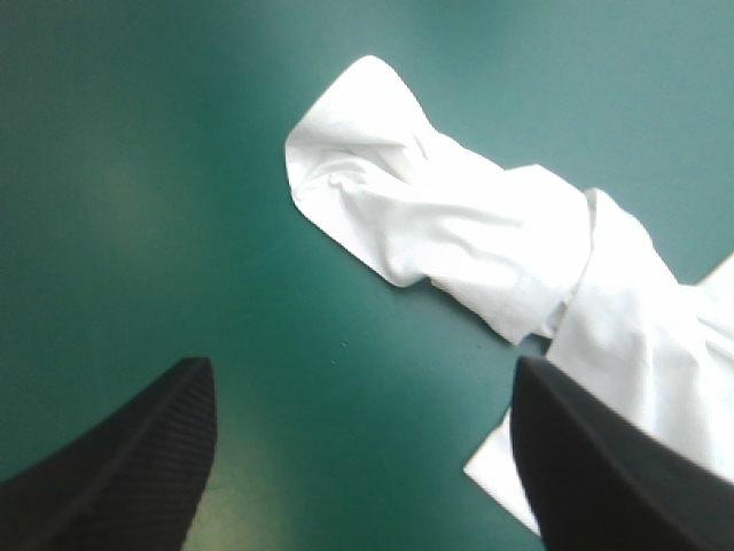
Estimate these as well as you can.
Operator: find the forward offset of the T-shirt at pixel (447,224) from the fingertips along the approach axis
(in cm) No need to be exact. Digits only.
Robot: 26
Operator: Tell me the sideways offset of the T-shirt at pixel (447,224) relative to the end effector. (in cm) No need to be exact. Digits only. Count right as positive.
Robot: 6
